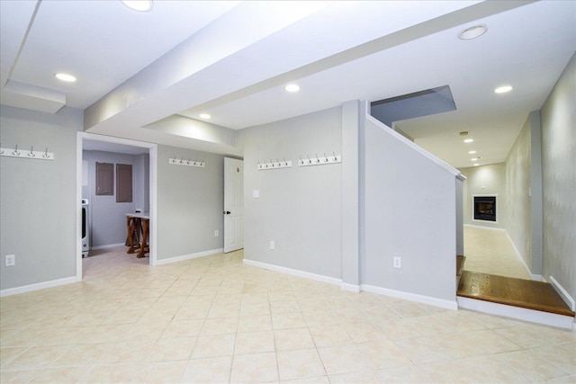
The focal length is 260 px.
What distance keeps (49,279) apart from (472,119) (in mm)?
6174

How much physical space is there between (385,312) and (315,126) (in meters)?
2.44

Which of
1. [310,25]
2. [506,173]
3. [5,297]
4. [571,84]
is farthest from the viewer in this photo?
[506,173]

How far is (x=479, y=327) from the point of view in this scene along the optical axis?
7.55 feet

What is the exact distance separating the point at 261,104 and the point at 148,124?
1.50 m

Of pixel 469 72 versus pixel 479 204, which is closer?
pixel 469 72

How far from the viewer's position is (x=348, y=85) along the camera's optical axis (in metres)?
2.79

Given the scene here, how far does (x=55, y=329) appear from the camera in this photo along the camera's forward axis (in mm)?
2309

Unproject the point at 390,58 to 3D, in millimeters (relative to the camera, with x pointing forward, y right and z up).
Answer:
(2225, 872, 1137)

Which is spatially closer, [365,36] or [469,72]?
[365,36]

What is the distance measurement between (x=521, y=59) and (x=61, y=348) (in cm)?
441

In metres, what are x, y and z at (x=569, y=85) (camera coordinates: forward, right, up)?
(2.27, 2.45, 0.93)

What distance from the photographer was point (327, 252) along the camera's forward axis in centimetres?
351

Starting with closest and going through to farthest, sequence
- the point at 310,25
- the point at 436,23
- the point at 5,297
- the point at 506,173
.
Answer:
1. the point at 310,25
2. the point at 436,23
3. the point at 5,297
4. the point at 506,173

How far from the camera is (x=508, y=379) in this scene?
1662mm

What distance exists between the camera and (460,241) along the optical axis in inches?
149

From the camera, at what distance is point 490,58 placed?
2178 mm

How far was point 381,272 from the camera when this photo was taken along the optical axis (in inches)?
123

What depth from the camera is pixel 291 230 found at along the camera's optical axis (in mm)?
3893

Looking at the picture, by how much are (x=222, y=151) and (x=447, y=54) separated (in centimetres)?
396

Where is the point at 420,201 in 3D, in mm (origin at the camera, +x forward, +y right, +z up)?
(2881, 1467, -109)

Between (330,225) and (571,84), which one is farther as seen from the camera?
(330,225)

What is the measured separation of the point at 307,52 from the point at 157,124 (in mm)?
2767
